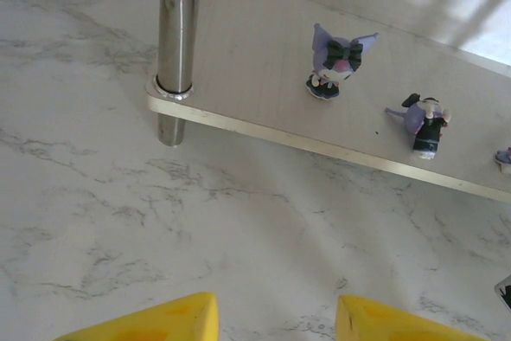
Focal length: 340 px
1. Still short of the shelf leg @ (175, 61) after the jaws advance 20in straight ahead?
No
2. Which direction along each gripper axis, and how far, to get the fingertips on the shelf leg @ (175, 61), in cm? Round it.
left: 7; up: 5; forward: 18
